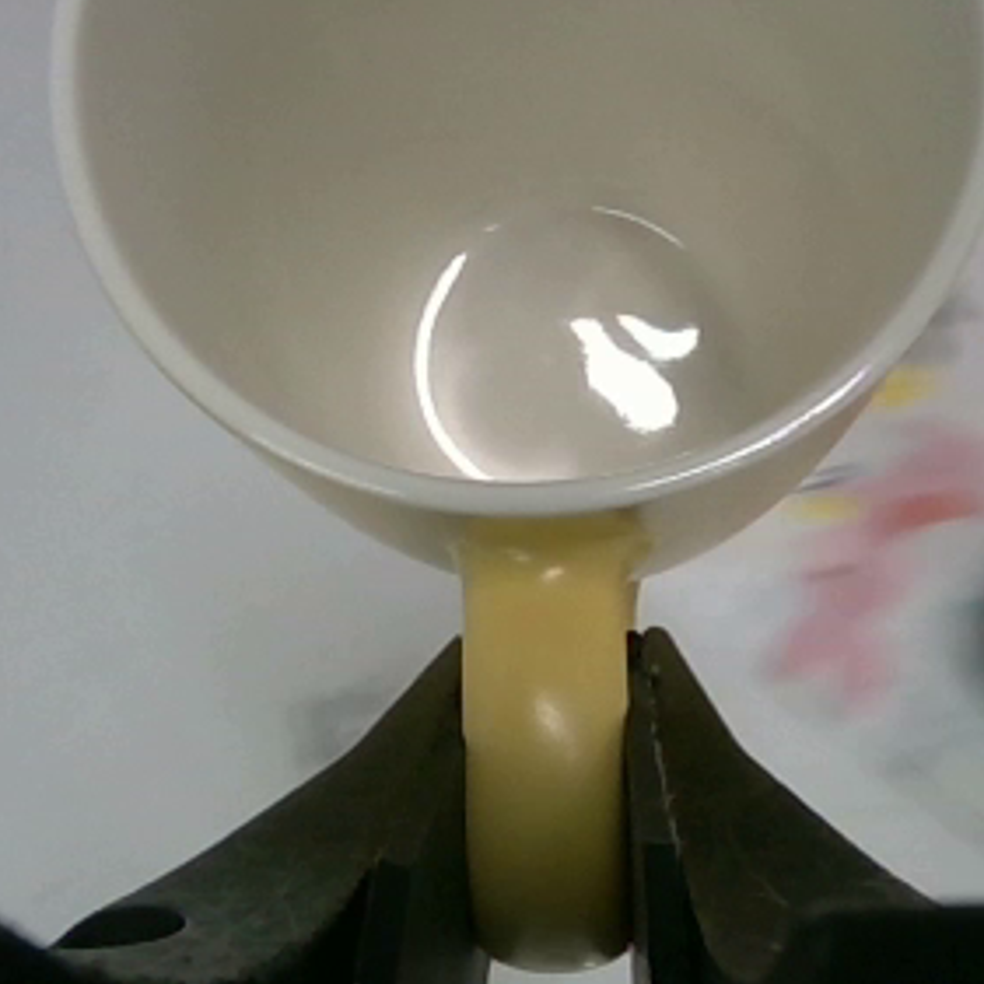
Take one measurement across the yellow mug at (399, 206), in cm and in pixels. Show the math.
Physical span: about 7.4 cm
Edges: (56, 36), (844, 426)
Span in the image = sqrt((844 - 56)^2 + (426 - 36)^2) = 879 px
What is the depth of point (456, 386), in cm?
18.2
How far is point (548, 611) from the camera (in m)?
0.118
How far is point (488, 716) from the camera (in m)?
0.116
